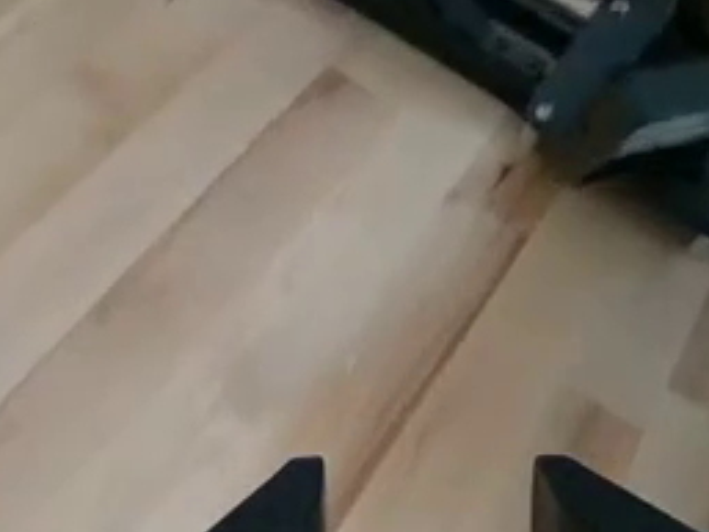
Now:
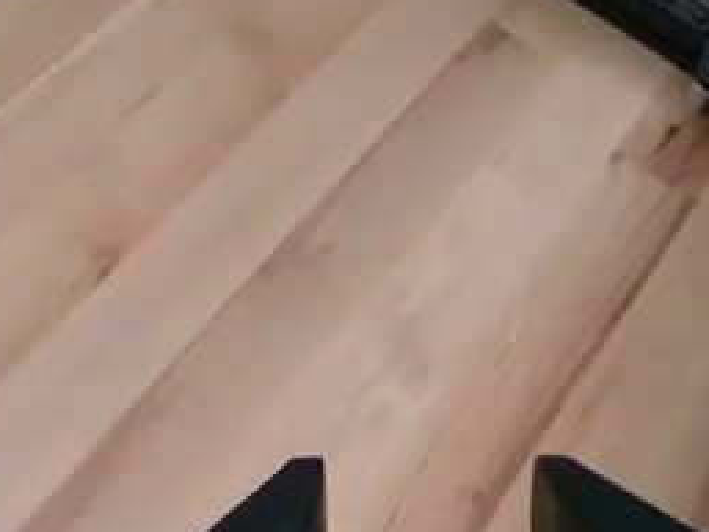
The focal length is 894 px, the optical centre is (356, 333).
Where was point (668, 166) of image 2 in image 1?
[503, 204]
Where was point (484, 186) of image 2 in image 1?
[322, 223]
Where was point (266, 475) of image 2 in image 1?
[96, 514]
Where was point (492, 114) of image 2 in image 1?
[331, 155]
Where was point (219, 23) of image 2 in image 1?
[59, 66]
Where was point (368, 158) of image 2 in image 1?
[207, 198]
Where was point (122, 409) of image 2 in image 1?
out of view
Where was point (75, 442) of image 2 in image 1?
out of view
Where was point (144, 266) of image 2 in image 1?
out of view
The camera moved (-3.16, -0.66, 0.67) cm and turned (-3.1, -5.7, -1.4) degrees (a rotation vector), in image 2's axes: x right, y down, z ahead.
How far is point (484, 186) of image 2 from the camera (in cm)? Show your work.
In image 1: (322, 223)
Lens distortion: small
With the camera's turn undone = (322, 223) rotated by (3.1, 5.7, 1.4) degrees = (414, 174)
Disparity in x = 414 - 484 = -70 px
Pixels from centre = 414 - 356 = 58 px
Depth = (focal length · move right - pixels from centre · move ahead) / disparity = (894 · (-3.16) - 58 · 0.67) / (-70) = (-2825.04 - 38.86) / (-70) = -2863.9 / (-70) = 40.9 cm
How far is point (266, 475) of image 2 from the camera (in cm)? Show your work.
In image 1: (96, 514)
Lens distortion: small
With the camera's turn undone = (96, 514) rotated by (3.1, 5.7, 1.4) degrees = (188, 455)
Disparity in x = 188 - 266 = -78 px
Pixels from centre = 188 - 356 = -168 px
Depth = (focal length · move right - pixels from centre · move ahead) / disparity = (894 · (-3.16) - (-168) · 0.67) / (-78) = (-2825.04 - (-112.56)) / (-78) = -2712.48 / (-78) = 34.8 cm
